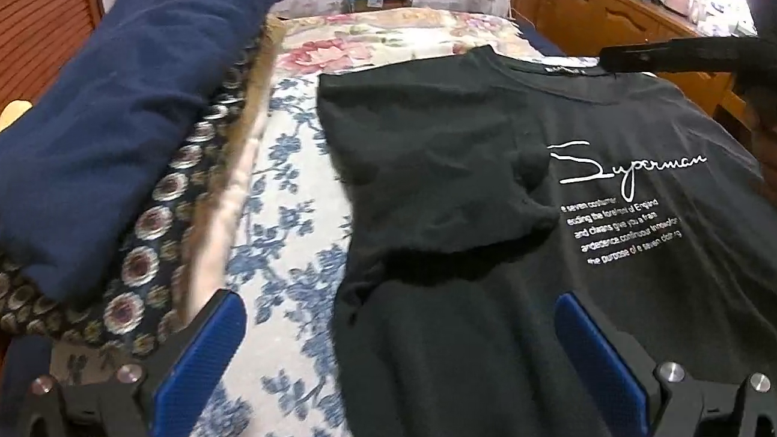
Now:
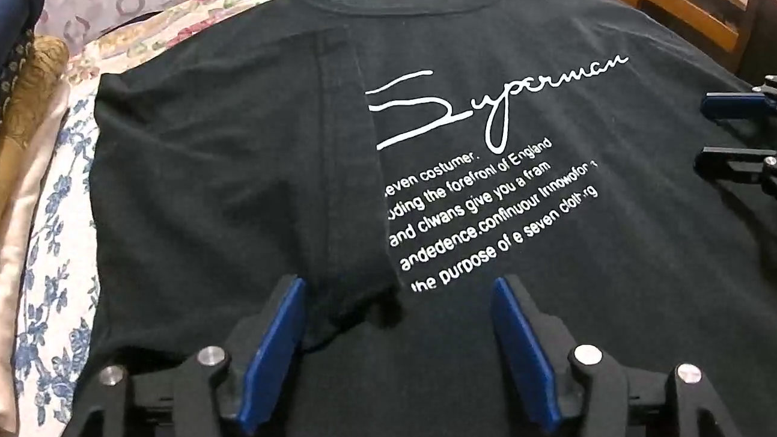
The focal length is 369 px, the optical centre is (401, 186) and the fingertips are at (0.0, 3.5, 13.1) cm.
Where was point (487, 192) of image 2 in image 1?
[623, 221]
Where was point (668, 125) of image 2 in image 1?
[725, 208]
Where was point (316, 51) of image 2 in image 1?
[507, 105]
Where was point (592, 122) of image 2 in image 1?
[680, 196]
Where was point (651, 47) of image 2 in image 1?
[723, 154]
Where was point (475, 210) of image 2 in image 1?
[618, 229]
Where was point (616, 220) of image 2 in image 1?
[691, 254]
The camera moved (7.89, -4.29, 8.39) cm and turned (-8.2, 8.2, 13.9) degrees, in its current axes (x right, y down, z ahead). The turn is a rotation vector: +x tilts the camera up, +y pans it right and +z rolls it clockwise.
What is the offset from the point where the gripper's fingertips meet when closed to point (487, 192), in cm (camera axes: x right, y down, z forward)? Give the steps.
Same point in image 1: (623, 221)
Lens distortion: significant, but it mostly cancels in the depth
With the camera's turn undone = (623, 221) rotated by (8.2, -8.2, -13.9) degrees = (553, 123)
Shift in y = 123 − 192 = -69 px
Pixels from centre = 123 − 186 = -63 px
Depth = (focal length × move down − pixels from centre × move ahead) / shift = (369 × (-4.29) − (-63) × 8.39) / (-69) = (-1583.01 − (-528.57)) / (-69) = -1054.44 / (-69) = 15.3 cm
Right of the camera = (x − centre x) × depth / focal length = (487 − 401) × 15.3 / 369 = 3.6 cm
Down from the camera = (y − centre y) × depth / focal length = (192 − 186) × 15.3 / 369 = 0.2 cm
From the fingertips = (right, down, depth) − fingertips = (3.6, 0.2, 15.3) − (0.0, 3.5, 13.1) = (3.6, -3.3, 2.2) cm
Between the fingers? no
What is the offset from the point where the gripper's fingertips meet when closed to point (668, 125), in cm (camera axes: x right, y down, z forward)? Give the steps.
Same point in image 1: (725, 208)
Lens distortion: too large to triangulate
Estimated depth ≈ 17.1 cm
Right of the camera ≈ 15.5 cm
Down from the camera ≈ -3.5 cm
From the fingertips = (right, down, depth) − fingertips = (15.5, -3.5, 17.1) − (0.0, 3.5, 13.1) = (15.5, -7.0, 4.0) cm
Between the fingers? no
